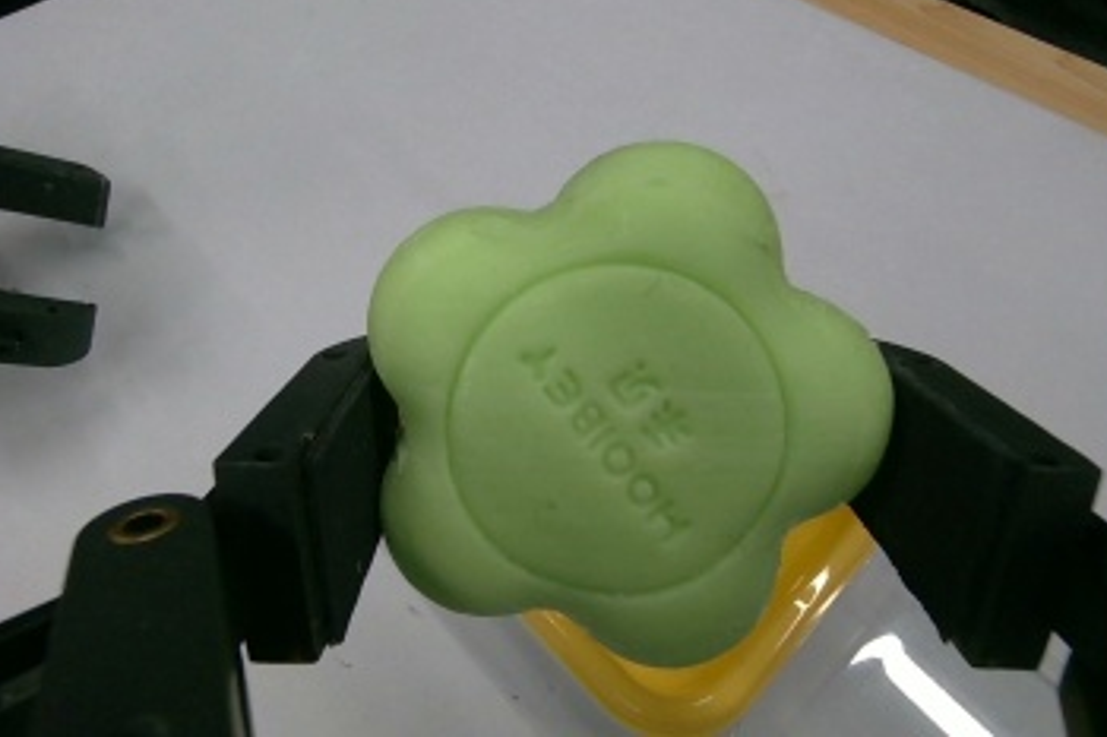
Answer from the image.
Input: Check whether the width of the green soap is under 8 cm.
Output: Yep
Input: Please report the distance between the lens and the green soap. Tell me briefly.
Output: Roughly 7.3 cm from the viewpoint.
